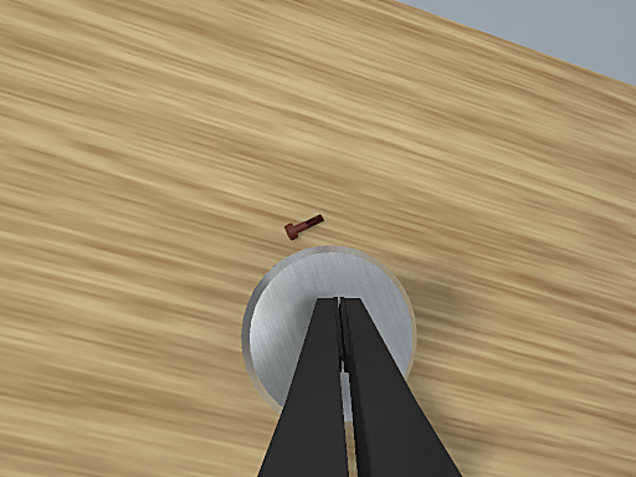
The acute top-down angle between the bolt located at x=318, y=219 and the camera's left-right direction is 26°.
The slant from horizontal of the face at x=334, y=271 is 0°.
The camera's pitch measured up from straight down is 12°.
